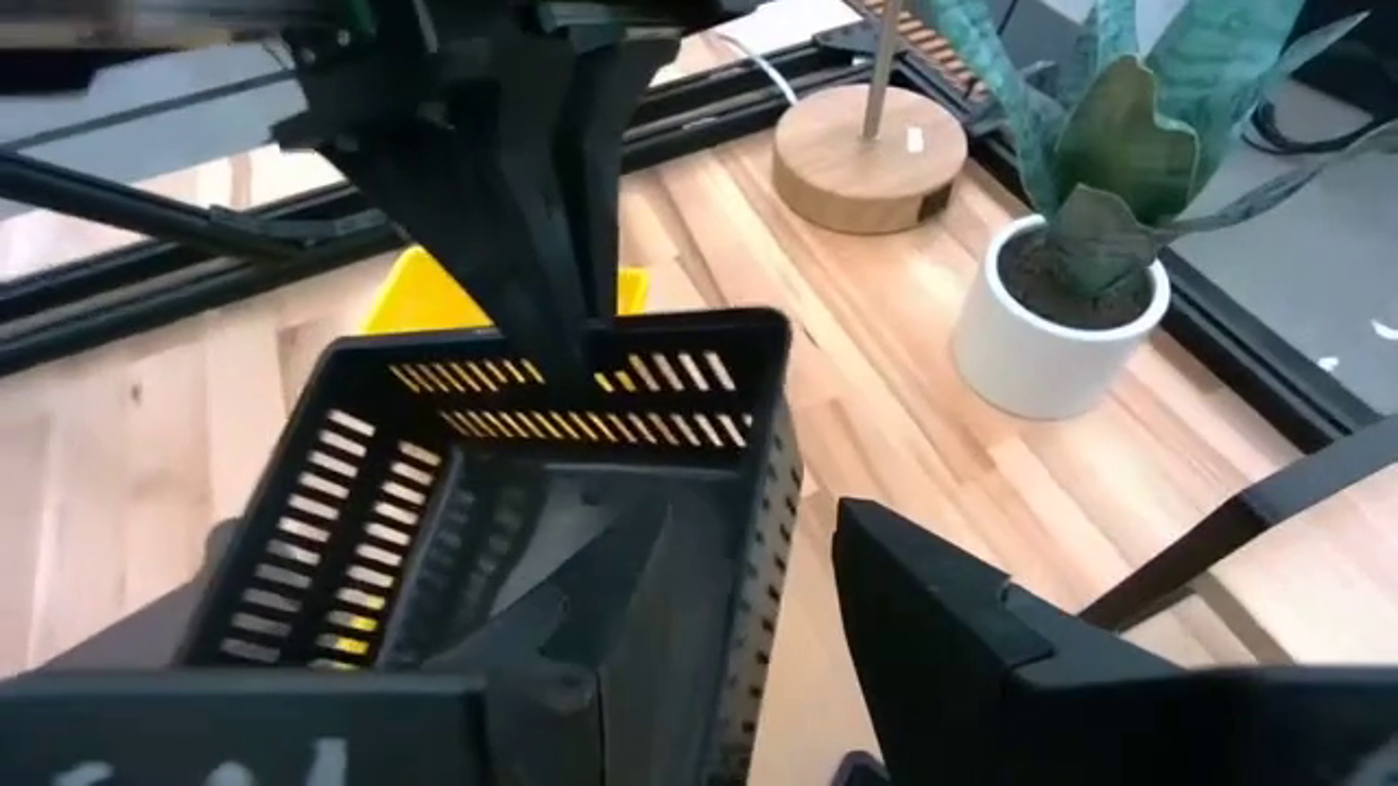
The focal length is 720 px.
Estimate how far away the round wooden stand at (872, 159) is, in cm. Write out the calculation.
True size ≈ 14.1 cm
Endpoints: (772, 159), (966, 159)
Size in the image = 966 − 772 = 194 px
Depth = focal length × true size ÷ size in the image = 720 × 14.1 ÷ 194 = 52.3 cm
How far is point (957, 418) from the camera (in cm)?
42.4
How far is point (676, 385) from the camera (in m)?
0.17
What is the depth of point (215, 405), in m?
0.47
